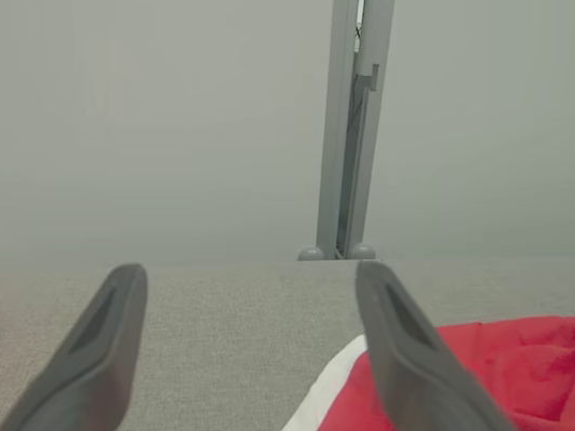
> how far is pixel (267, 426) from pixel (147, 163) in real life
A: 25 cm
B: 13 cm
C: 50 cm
C
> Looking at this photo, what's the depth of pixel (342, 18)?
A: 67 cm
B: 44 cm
A
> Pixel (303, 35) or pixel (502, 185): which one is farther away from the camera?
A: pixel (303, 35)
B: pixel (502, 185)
B
